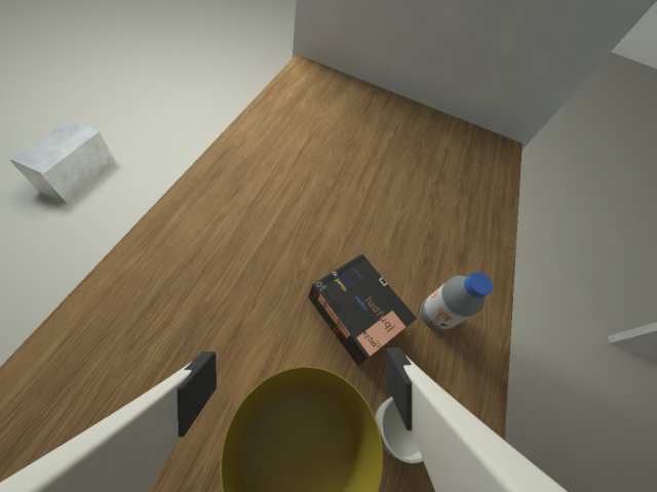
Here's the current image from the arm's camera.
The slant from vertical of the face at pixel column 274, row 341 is 90 deg.
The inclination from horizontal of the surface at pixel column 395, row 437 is 0 deg.
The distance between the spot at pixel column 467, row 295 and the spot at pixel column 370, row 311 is 0.123 metres.
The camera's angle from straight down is 32 deg.
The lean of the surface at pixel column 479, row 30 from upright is 0 deg.
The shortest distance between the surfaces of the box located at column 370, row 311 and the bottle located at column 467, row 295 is 0.035 metres.
